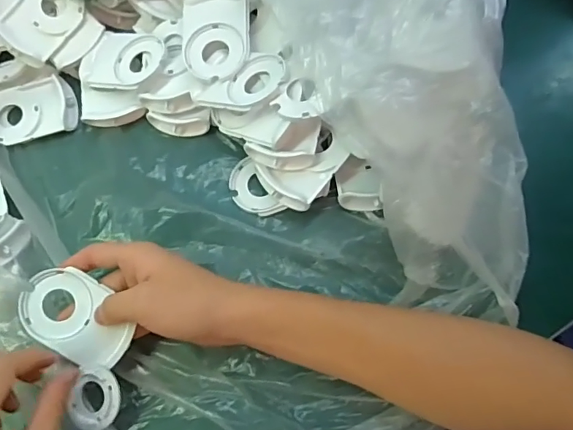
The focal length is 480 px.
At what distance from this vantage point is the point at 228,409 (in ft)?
1.06

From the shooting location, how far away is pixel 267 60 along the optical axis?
38.8 cm

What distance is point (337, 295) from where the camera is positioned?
372mm

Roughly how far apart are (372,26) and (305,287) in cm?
19.4

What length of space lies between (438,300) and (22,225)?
1.114 feet

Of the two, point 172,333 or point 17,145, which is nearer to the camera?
point 172,333

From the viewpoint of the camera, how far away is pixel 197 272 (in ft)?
1.05

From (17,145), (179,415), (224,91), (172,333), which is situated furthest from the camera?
(17,145)

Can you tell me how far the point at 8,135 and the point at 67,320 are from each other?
198 mm

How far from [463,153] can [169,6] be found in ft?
0.96

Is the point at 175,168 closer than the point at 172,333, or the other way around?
the point at 172,333

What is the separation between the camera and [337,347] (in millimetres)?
309

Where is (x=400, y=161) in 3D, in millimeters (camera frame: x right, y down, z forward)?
(80, -37, 342)

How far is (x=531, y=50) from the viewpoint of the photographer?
468 millimetres

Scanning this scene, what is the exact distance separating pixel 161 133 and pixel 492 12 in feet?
0.94

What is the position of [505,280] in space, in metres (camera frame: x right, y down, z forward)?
(0.155, 0.046, 0.347)

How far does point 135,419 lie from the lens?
1.138 feet

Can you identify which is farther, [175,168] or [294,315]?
[175,168]

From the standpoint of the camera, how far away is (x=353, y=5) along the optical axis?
1.092 feet

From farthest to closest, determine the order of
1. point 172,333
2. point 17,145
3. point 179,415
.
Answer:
point 17,145, point 179,415, point 172,333

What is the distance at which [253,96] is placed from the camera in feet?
1.23

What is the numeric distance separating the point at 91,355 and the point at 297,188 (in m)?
0.20

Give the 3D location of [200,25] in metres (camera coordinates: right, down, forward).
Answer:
(-0.073, -0.162, 0.404)
